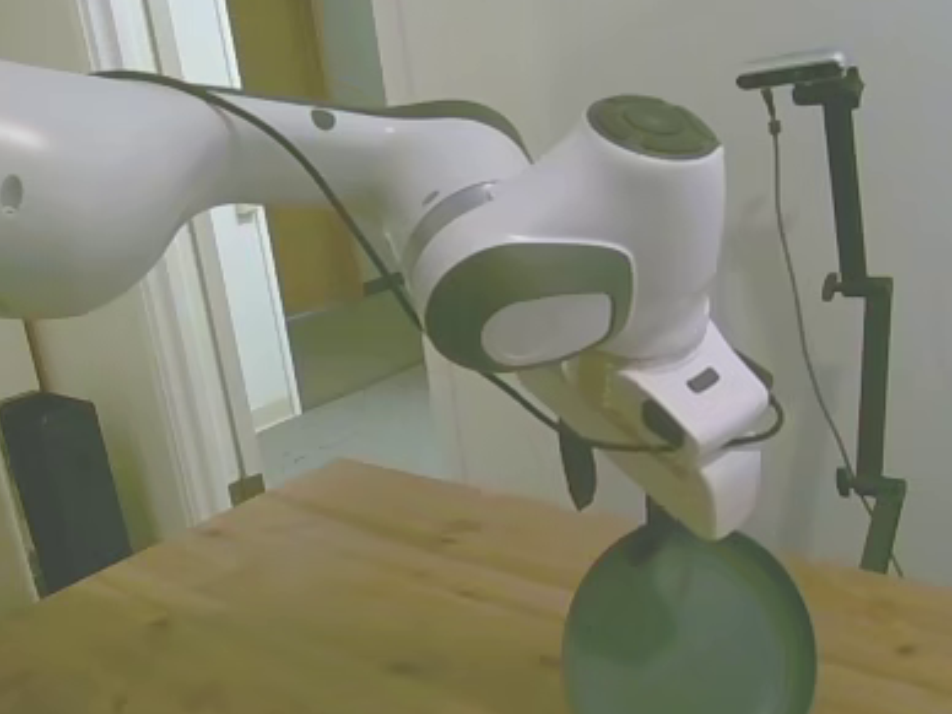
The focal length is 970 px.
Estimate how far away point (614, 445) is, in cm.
64.0
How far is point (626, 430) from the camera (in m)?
0.620
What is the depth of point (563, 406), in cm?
67.3
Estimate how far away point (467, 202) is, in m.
0.498
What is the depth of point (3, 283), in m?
0.389
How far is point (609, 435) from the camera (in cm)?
63.9
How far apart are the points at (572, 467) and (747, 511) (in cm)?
15.7
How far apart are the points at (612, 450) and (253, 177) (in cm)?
29.1
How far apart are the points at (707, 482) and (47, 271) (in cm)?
36.6
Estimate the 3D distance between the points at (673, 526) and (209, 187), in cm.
37.6
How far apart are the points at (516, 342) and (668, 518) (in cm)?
21.2
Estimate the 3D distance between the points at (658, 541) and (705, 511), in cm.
9.0
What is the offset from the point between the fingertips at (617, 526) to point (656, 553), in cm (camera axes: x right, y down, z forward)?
2.1, 1.0, -4.7
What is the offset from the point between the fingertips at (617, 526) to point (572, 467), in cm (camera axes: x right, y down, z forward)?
-3.4, -4.6, -1.0
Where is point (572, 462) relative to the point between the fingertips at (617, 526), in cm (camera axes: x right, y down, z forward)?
-3.5, -5.0, -1.3
